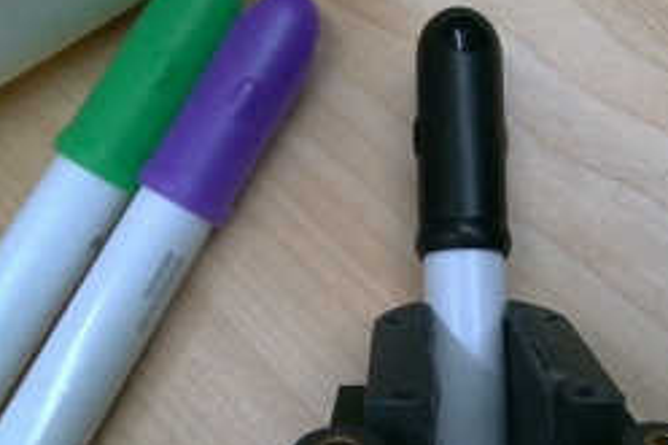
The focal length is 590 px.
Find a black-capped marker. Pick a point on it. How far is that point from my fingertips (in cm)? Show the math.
Where the fingertips would meet: pixel (463, 345), depth ≈ 11.2 cm
Black-capped marker: pixel (464, 190), depth ≈ 8.5 cm
Forward = object depth - fingertip depth = 8.5 - 11.2 = -2.7 cm
Right of the fingertips ≈ -0.2 cm
Down from the fingertips ≈ -2.4 cm
Distance = sqrt(forward^2 + right^2 + down^2) = sqrt((-2.7)^2 + (-0.2)^2 + (-2.4)^2) = 3.6 cm
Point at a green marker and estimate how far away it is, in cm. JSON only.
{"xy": [49, 241], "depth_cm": 10.5}
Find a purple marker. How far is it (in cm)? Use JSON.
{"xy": [136, 276], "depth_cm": 10.3}
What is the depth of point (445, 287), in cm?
8.6
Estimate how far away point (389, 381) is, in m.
0.071
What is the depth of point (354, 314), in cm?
11.4
